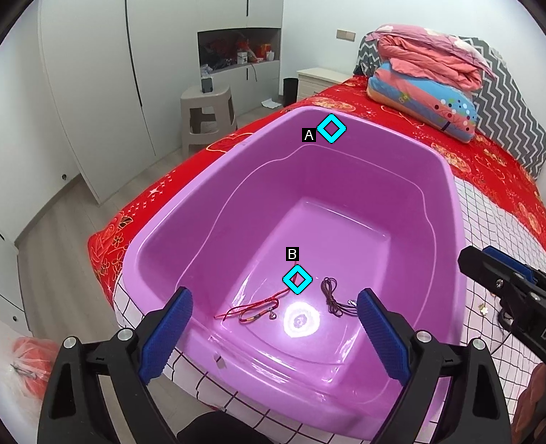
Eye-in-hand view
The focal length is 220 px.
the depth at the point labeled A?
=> I'd say 0.326 metres.
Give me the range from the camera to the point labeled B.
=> Approximately 0.326 metres.
